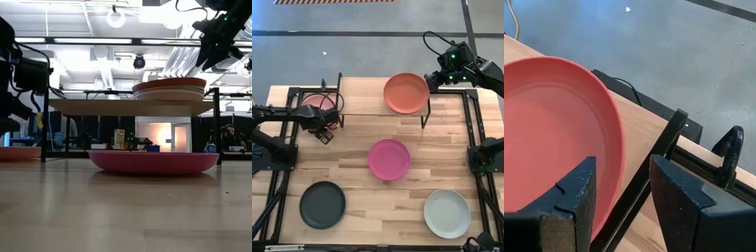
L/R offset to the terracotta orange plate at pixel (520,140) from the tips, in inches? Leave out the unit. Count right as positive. -3.6
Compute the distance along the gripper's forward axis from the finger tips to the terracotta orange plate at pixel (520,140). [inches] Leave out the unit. 4.3
